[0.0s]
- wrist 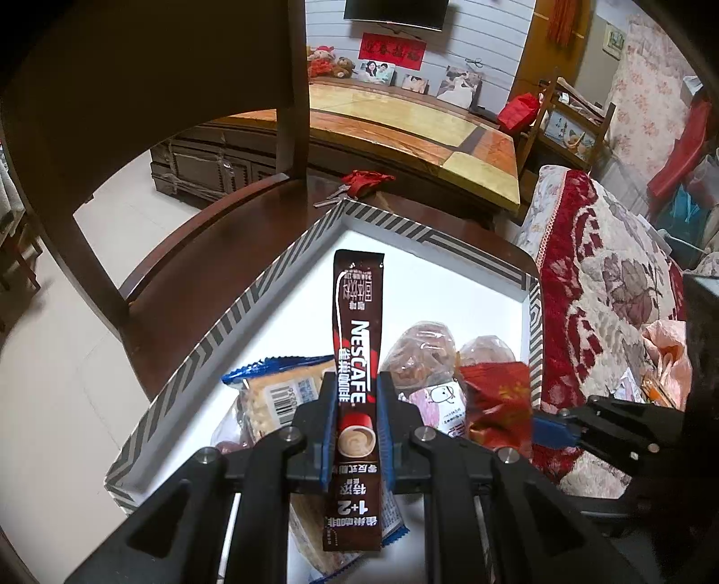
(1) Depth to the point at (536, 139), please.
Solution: ~37.3 in.
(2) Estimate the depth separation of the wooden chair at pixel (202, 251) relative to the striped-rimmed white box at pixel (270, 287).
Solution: ~1.9 in.
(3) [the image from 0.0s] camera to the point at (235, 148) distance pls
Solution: ~26.1 in.
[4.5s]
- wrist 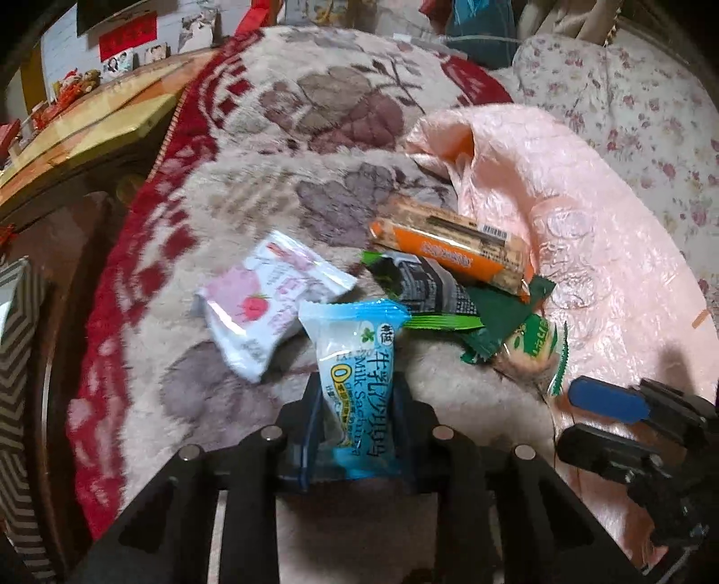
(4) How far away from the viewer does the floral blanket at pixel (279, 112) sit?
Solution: ~9.8 in.
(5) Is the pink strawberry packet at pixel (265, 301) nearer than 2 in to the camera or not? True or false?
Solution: False.
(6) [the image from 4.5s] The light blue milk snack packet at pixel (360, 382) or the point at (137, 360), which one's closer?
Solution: The light blue milk snack packet at pixel (360, 382).
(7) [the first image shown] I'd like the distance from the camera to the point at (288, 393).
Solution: ~4.4 in.
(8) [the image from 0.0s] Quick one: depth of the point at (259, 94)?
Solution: ~9.2 in.
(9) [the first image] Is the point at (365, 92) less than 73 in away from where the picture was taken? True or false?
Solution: True.
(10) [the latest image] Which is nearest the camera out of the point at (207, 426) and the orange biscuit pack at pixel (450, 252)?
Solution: The point at (207, 426).
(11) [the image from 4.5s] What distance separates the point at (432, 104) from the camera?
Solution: ~10.5 in.
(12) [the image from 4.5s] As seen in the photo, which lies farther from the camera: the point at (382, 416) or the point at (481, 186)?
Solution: The point at (481, 186).
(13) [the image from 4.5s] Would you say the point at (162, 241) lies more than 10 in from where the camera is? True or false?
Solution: False.
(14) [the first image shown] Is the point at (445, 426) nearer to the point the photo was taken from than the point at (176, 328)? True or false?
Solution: True.
